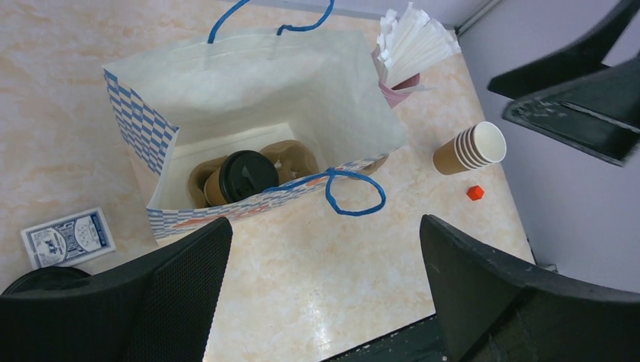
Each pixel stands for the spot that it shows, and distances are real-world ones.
The vector from the spot at (205, 160) to the spot at (132, 242) has a length of 0.167 metres.
Looking through the camera, the spot at (205, 160) is about 0.549 metres away.
Seen from the camera, of the spot at (132, 242) and the spot at (396, 144) the further one is the spot at (132, 242).
In this photo, of the spot at (260, 198) and the spot at (67, 188), the one closer to the camera is the spot at (260, 198).
Between the spot at (121, 107) and the spot at (265, 304), the more distant from the lens is the spot at (265, 304).
As the crow flies, the spot at (260, 198) to the spot at (67, 188) is 0.333 metres.
